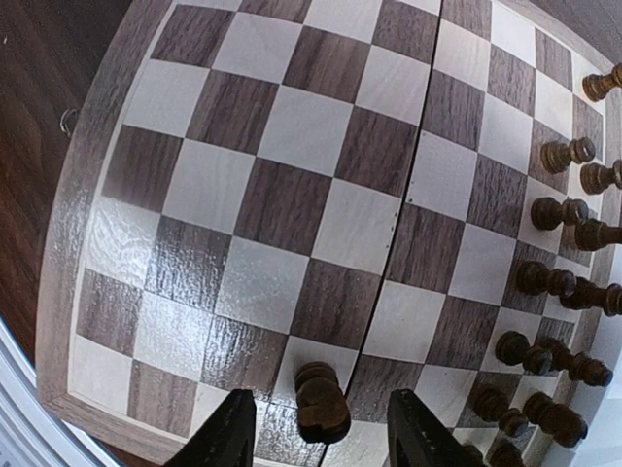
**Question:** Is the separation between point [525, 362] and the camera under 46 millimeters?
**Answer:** no

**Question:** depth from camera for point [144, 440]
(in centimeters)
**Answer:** approximately 11.4 centimeters

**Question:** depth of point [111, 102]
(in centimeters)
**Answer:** approximately 11.4 centimeters

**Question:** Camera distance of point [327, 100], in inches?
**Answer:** approximately 4.8 inches

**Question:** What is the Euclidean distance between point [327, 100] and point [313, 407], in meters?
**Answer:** approximately 0.109 meters

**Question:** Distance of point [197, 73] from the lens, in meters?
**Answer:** approximately 0.118 meters

